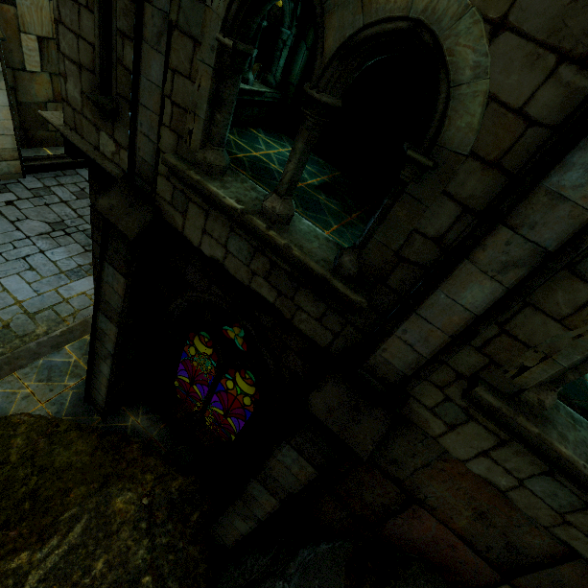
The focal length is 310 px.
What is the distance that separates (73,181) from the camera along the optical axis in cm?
1221

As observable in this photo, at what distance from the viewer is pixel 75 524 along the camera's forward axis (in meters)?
5.22

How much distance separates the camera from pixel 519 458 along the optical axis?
2.84 meters

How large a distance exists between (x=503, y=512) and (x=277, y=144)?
809 cm

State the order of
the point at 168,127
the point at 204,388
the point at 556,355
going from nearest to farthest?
1. the point at 556,355
2. the point at 168,127
3. the point at 204,388

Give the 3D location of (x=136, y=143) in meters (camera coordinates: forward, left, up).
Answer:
(3.72, 1.94, 1.86)

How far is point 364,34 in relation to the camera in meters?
2.05

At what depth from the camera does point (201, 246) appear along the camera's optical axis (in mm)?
3843

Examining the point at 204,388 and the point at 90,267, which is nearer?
the point at 204,388

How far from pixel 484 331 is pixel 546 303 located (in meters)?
0.46

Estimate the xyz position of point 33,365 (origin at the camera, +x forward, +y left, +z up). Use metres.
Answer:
(6.94, 5.96, -1.63)

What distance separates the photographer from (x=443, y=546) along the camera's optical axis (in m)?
3.64

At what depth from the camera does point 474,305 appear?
2.33m

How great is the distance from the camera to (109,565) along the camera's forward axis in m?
5.06

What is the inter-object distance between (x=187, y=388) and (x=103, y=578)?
3.39 meters

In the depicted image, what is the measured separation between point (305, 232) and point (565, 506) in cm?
347

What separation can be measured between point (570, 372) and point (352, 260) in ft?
6.10

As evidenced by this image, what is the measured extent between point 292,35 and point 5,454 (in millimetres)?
10504

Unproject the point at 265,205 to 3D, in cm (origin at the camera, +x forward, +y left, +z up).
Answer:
(305, 29, 89)

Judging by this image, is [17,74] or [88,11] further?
[17,74]

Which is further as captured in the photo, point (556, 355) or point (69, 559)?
point (69, 559)

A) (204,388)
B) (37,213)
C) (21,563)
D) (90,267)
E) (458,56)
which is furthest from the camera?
(37,213)

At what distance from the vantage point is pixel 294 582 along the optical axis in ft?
13.2
